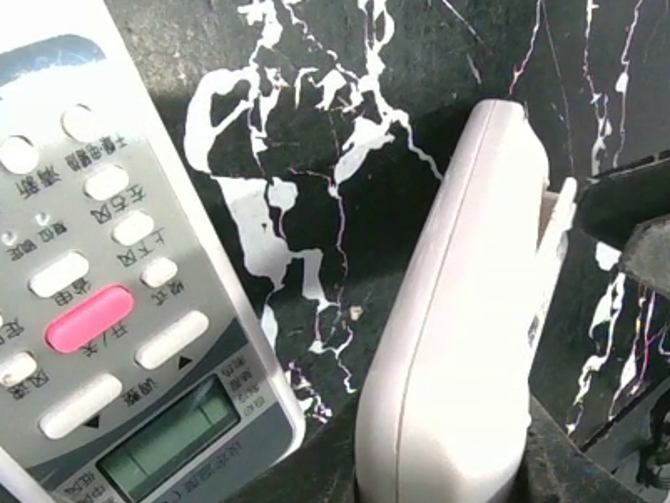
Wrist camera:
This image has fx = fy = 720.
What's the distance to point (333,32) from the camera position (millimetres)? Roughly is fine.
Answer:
158 mm
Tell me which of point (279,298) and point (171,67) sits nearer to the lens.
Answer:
Point (171,67)
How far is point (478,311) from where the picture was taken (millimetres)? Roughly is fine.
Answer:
108 mm
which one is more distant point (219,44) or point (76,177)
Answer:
Point (219,44)
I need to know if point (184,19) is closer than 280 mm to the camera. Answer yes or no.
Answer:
Yes
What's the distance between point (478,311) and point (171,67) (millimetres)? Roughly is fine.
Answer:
73 mm
